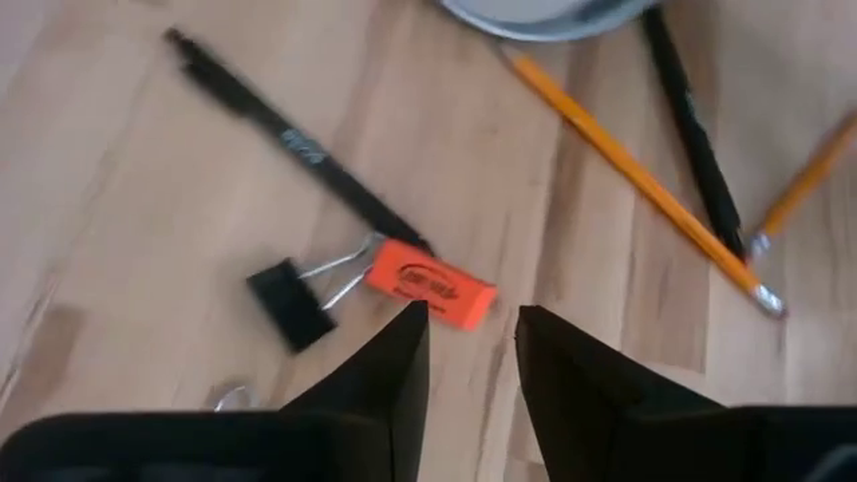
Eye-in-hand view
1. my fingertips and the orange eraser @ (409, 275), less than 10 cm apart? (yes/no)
Yes
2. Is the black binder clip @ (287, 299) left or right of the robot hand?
From what I can see, left.
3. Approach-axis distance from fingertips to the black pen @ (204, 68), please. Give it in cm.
Close to 9.4 cm.
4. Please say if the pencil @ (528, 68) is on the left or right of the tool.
right
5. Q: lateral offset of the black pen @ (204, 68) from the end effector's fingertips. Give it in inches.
4.2 in to the left or so.
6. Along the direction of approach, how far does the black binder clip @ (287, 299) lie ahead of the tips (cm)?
4.6 cm forward.
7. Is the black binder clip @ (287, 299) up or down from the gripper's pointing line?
It's down.
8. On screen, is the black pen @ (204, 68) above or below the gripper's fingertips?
The black pen @ (204, 68) appears above the gripper's fingertips in the frame.
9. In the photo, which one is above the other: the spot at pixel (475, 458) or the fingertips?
In the photo, the fingertips are above the spot at pixel (475, 458).
